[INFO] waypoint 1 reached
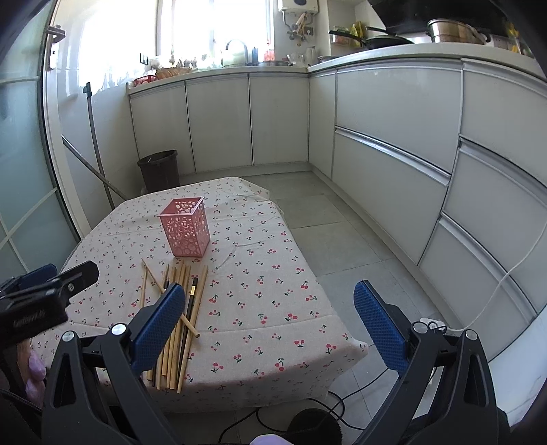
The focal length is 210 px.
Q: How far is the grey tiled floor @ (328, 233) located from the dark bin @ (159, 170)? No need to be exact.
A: 0.96 m
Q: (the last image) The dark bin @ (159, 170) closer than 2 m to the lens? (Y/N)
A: Y
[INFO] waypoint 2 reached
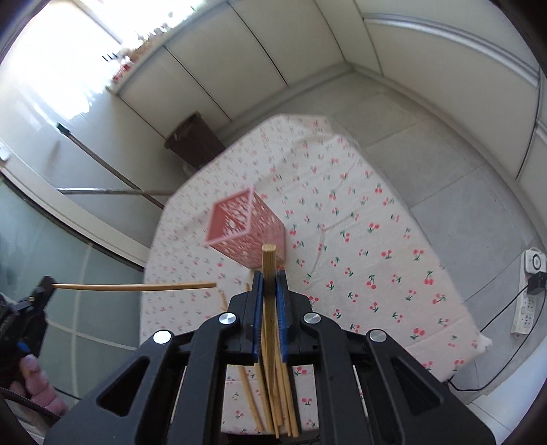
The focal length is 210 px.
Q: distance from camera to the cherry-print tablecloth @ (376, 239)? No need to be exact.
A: 0.26 m
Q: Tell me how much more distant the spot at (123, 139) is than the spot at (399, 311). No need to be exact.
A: 0.61 m
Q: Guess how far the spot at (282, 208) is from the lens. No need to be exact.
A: 0.38 m
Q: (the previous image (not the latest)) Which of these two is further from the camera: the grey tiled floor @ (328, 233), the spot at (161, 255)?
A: The grey tiled floor @ (328, 233)
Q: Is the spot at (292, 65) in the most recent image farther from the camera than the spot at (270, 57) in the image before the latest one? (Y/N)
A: N
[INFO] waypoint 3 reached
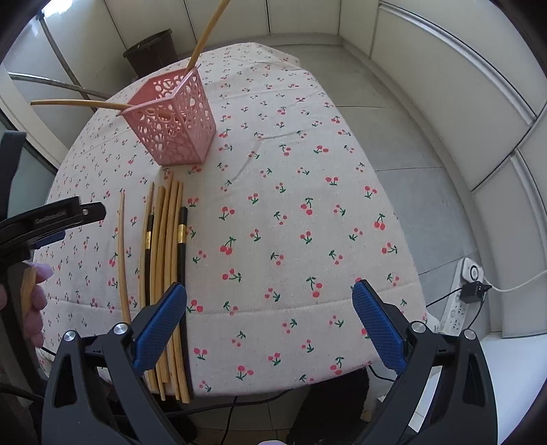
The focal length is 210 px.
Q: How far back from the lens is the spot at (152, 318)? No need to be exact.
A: 0.07 m
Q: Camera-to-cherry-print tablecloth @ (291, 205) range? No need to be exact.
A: 0.21 m
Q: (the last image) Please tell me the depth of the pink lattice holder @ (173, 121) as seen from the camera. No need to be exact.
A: 0.18 m
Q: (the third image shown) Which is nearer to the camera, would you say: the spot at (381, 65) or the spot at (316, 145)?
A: The spot at (316, 145)
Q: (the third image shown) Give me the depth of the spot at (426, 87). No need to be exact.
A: 0.43 m
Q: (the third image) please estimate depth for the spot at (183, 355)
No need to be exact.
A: 0.16 m
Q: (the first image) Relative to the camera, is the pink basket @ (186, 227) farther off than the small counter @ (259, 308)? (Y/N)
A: Y
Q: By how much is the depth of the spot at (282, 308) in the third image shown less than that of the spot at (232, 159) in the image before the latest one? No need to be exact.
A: 0.37 m
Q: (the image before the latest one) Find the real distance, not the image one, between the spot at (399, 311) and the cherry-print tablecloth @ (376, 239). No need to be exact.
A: 0.10 m
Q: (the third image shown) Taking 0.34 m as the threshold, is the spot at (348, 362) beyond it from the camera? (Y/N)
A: N
